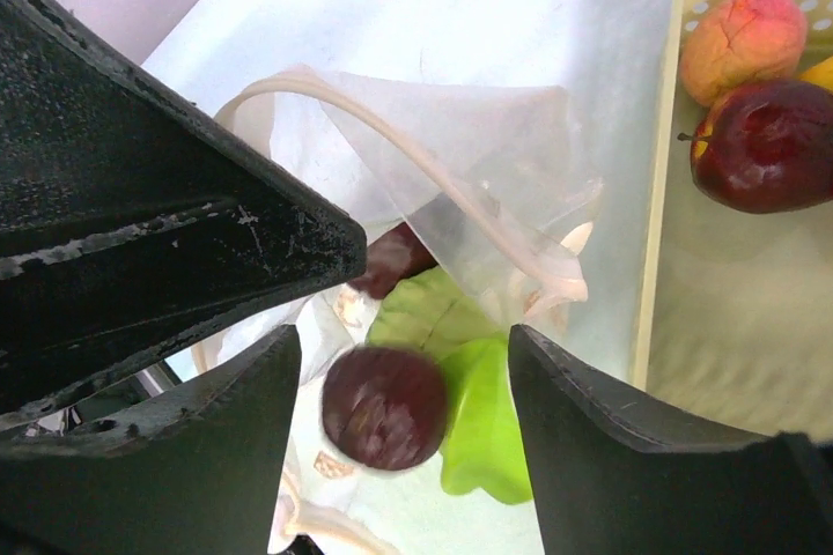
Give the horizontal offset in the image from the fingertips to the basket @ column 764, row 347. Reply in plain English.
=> The left/right displacement of the basket relative to the tool tip is 215 millimeters to the right.
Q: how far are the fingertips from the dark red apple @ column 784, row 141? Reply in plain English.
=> The separation between the fingertips and the dark red apple @ column 784, row 141 measures 245 millimeters.
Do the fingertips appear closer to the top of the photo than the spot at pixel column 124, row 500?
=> Yes.
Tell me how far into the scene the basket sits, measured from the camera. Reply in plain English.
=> The camera is separated from the basket by 294 millimeters.
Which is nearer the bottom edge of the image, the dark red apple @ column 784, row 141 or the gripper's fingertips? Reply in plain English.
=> The gripper's fingertips are nearer the bottom of the image than the dark red apple @ column 784, row 141.
